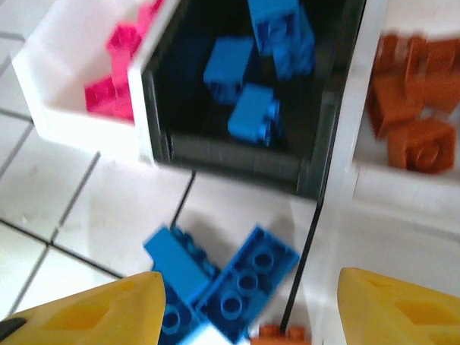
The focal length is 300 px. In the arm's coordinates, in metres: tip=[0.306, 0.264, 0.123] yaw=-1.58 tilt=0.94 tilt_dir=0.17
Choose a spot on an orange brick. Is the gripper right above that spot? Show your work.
Orange brick: at (280, 341)
Spot straight below the gripper: (289, 303)
Offset right in the picture ≈ -0.003 m
Offset up in the picture ≈ -0.019 m
Picture right, in the arm's axes = (cos(yaw), sin(yaw)) = (cos(-1.58), sin(-1.58)) = (-0.009, -1.000)
Picture up, in the arm's axes = (-sin(yaw), cos(yaw)) = (1.000, -0.009)
Move = offset right * picture right + offset up * picture up = -0.003 * (-0.009, -1.000) + (-0.019) * (1.000, -0.009) = (-0.019, 0.003) m
New position = tip + move = (0.306, 0.264) + (-0.019, 0.003) = (0.287, 0.267) m
Distance to move = sqrt((-0.019)^2 + 0.003^2) = 0.019 m
Lined up (within 0.02 m)? 0.019 < 0.02, so yes
